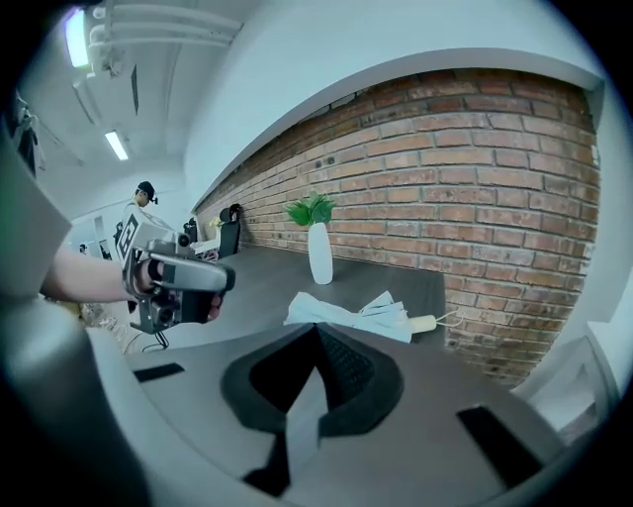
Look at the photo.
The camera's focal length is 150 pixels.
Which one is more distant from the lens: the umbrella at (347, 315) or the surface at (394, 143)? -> The surface at (394, 143).
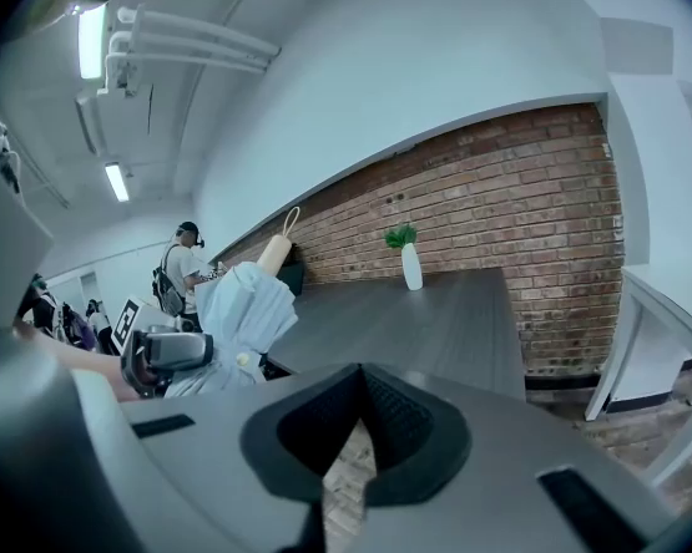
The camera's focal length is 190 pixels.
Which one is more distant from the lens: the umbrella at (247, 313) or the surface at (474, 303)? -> The surface at (474, 303).
